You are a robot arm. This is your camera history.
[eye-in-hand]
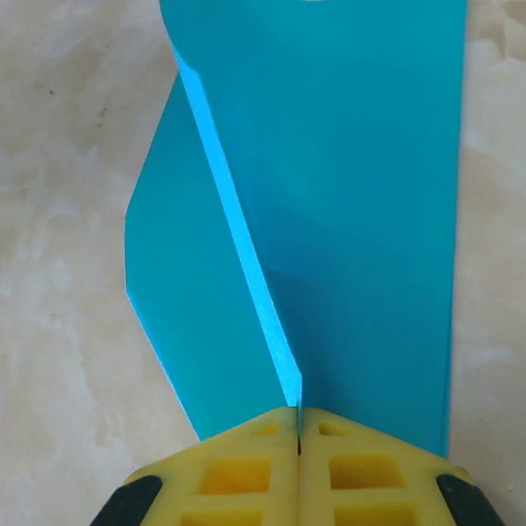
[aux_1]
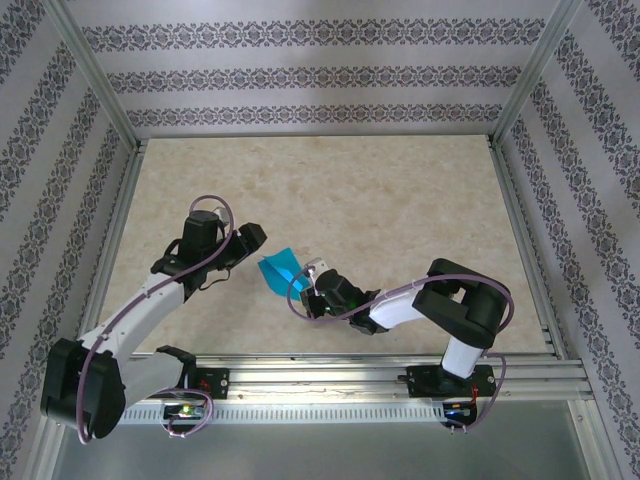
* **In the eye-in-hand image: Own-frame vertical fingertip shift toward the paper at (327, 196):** Up.
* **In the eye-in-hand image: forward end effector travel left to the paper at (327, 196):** 1.8 inches.
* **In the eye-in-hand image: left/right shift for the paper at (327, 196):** Right by 0.3 inches.
